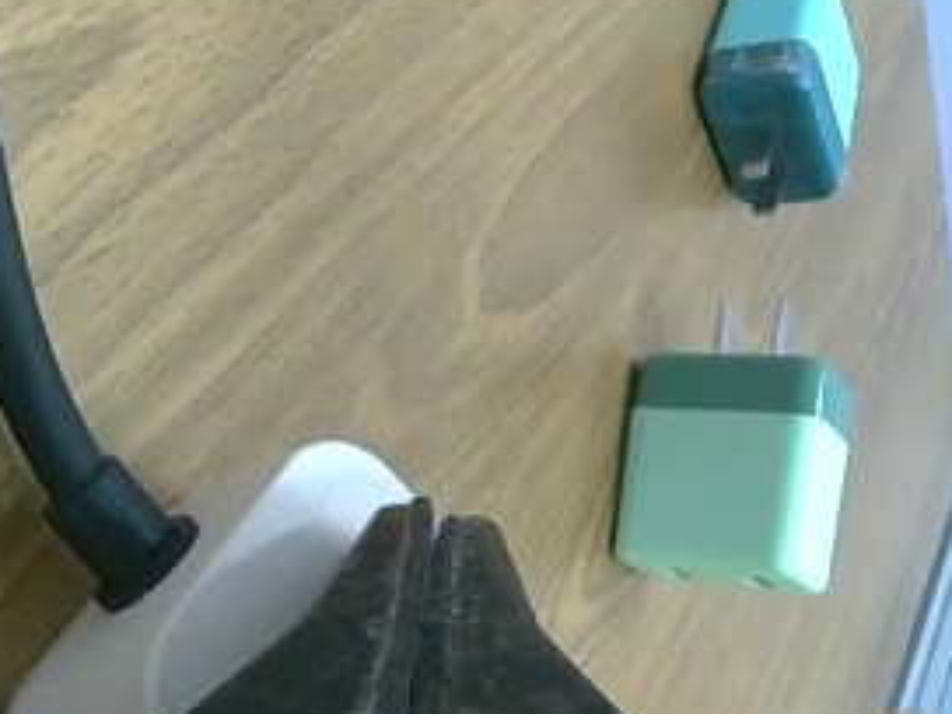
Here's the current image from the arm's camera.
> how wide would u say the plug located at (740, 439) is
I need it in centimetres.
About 4.5cm.
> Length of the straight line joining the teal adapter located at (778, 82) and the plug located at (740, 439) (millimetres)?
About 91mm.
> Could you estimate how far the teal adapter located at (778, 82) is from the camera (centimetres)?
About 31.2cm.
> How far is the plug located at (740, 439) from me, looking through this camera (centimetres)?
About 27.2cm.
